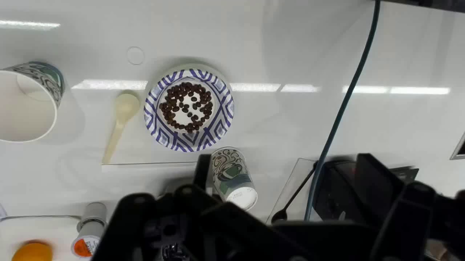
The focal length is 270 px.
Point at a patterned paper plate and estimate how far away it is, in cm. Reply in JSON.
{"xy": [175, 139], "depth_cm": 47.0}
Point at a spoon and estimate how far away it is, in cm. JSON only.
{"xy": [126, 102], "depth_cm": 44.6}
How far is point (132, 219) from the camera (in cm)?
9.6
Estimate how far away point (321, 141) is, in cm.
60.4
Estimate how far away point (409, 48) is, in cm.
55.6
